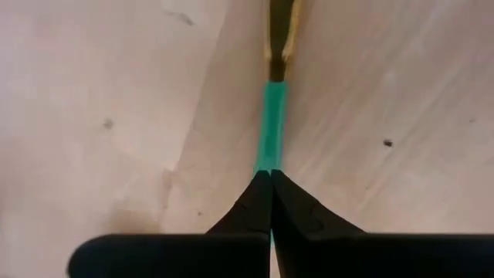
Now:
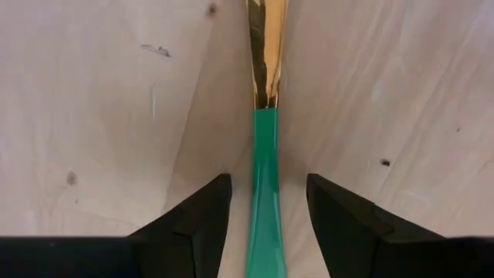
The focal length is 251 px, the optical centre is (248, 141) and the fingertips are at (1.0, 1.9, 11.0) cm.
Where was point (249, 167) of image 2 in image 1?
[257, 131]
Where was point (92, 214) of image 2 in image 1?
[123, 152]
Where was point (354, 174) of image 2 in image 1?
[356, 149]
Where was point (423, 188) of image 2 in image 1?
[421, 172]
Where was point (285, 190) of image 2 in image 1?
[289, 153]
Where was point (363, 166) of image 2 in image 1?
[365, 144]
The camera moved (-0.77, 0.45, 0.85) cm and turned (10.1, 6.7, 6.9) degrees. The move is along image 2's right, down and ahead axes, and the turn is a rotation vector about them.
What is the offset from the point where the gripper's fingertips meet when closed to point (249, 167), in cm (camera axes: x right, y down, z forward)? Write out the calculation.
In image 1: (257, 131)
Lens distortion: small
Corrected for the turn = (257, 131) rotated by (-10.1, -6.7, -6.9) degrees = (229, 176)
Disparity in x = 229 − 249 = -20 px
Pixels from centre = 229 − 248 = -19 px
Depth = (focal length × move right − pixels from centre × move ahead) ÷ disparity = (251 × (-0.77) − (-19) × 0.85) ÷ (-20) = (-193.27 − (-16.15)) ÷ (-20) = -177.12 ÷ (-20) = 8.9 cm
Right of the camera = (x − centre x) × depth ÷ focal length = (249 − 248) × 8.9 ÷ 251 = 0.0 cm
Down from the camera = (y − centre y) × depth ÷ focal length = (167 − 141) × 8.9 ÷ 251 = 0.9 cm
From the fingertips = (right, down, depth) − fingertips = (0.0, 0.9, 8.9) − (1.0, 1.9, 11.0) = (-1.0, -1.0, -2.1) cm
If I closed now, would that point be between the fingertips? maybe
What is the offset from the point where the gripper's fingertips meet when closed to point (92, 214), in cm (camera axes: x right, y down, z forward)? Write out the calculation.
In image 1: (123, 152)
Lens distortion: small
Corrected for the turn = (123, 152) rotated by (-10.1, -6.7, -6.9) degrees = (85, 218)
Disparity in x = 85 − 92 = -7 px, too small to triangulate
Estimated depth ≈ 9.0 cm
Right of the camera = (x − centre x) × depth ÷ focal length = (92 − 248) × 9.0 ÷ 251 = -5.6 cm
Down from the camera = (y − centre y) × depth ÷ focal length = (214 − 141) × 9.0 ÷ 251 = 2.6 cm
From the fingertips = (right, down, depth) − fingertips = (-5.6, 2.6, 9.0) − (1.0, 1.9, 11.0) = (-6.6, 0.7, -2.0) cm
If I closed now, would that point be between the fingertips? no
